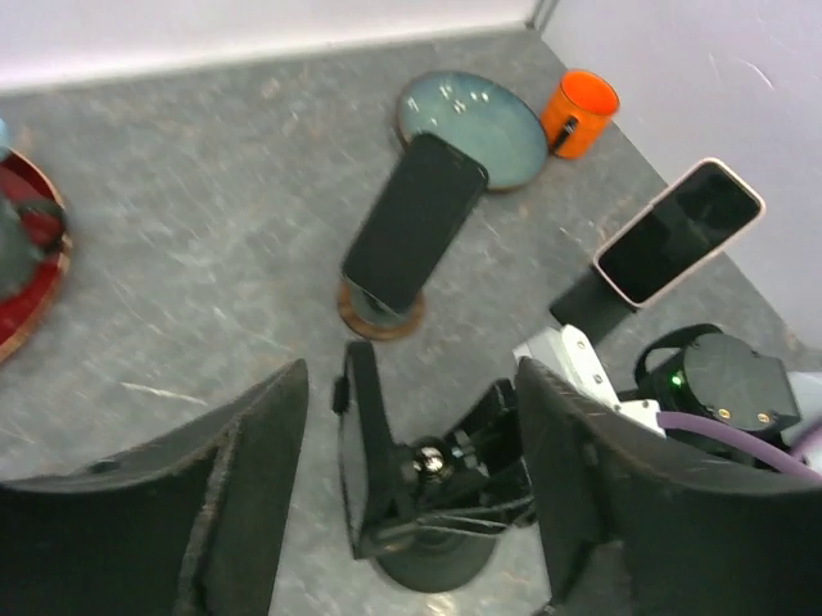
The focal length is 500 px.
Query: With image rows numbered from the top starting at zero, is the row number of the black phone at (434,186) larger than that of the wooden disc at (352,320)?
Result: no
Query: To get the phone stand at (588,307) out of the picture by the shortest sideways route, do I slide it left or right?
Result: right
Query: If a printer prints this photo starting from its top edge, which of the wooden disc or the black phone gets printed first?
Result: the black phone
